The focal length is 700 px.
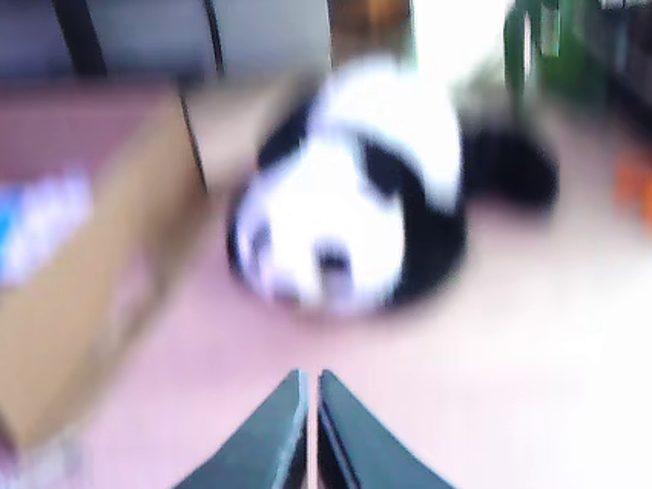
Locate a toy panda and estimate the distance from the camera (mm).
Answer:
(352, 203), 290 mm

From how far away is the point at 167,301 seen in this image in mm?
337

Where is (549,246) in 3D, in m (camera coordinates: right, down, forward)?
(0.106, 0.001, 0.336)

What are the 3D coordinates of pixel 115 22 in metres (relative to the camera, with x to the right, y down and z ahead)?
(-0.182, -0.193, 0.598)

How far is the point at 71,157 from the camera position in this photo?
42.4cm

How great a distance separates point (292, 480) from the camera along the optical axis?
101 mm

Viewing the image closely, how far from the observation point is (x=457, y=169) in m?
0.360

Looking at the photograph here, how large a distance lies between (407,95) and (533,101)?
15.3cm

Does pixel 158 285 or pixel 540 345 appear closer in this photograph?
pixel 540 345

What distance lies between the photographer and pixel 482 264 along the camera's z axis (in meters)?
0.331

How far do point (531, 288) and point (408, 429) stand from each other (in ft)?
0.312

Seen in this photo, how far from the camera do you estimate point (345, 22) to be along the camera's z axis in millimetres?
481

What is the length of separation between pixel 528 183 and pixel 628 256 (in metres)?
0.062

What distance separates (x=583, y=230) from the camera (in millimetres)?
343

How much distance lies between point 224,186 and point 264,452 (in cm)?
33.7

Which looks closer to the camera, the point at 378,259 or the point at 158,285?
the point at 378,259

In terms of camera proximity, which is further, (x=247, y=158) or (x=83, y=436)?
(x=247, y=158)

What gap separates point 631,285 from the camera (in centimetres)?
30.7
